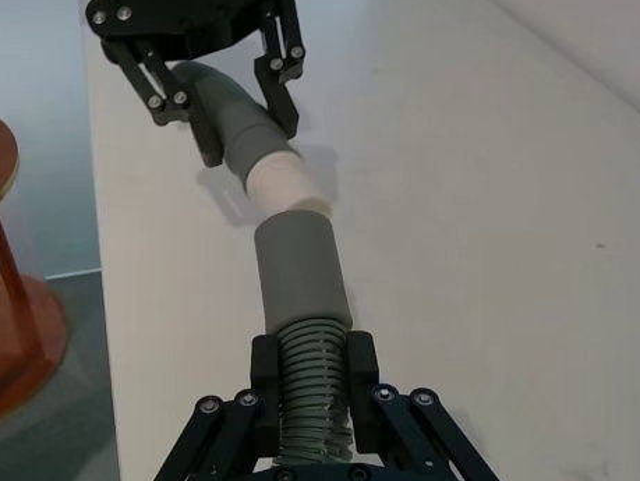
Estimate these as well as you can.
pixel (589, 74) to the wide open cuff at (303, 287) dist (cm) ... 54.7
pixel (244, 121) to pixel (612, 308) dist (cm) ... 26.4
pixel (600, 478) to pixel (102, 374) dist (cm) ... 99.9
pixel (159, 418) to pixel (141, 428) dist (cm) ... 0.9
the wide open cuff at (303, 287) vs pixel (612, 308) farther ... pixel (612, 308)
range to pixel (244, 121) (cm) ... 23.7
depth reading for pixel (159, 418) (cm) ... 24.8
